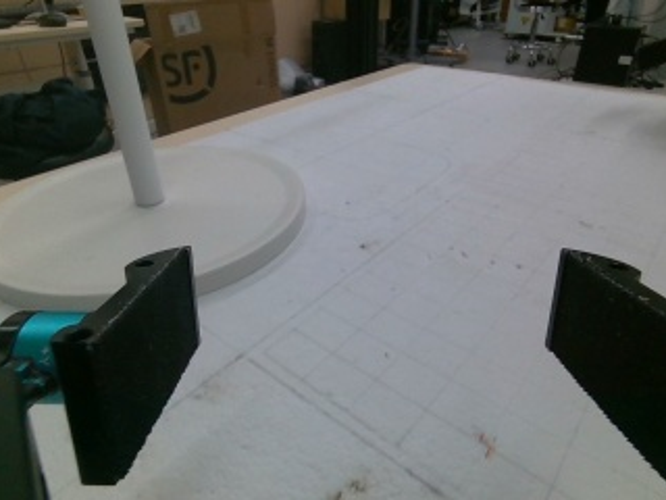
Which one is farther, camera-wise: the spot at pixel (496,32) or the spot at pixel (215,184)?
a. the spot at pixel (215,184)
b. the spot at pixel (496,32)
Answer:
b. the spot at pixel (496,32)
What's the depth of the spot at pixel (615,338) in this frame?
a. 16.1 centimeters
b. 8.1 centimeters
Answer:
b. 8.1 centimeters
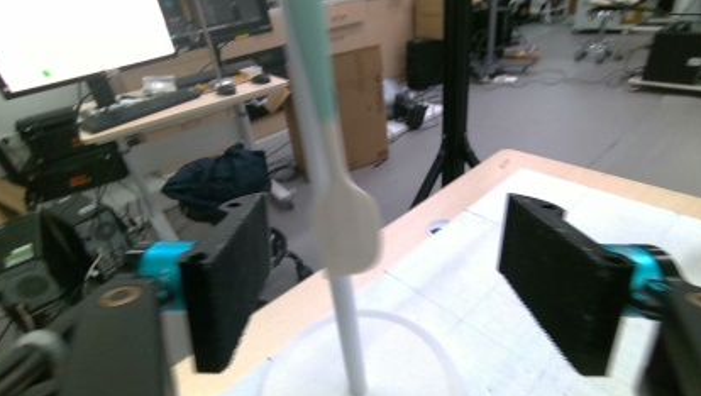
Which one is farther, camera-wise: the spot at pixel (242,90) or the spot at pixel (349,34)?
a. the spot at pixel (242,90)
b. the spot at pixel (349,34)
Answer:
b. the spot at pixel (349,34)
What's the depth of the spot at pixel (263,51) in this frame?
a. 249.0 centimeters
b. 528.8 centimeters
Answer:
a. 249.0 centimeters
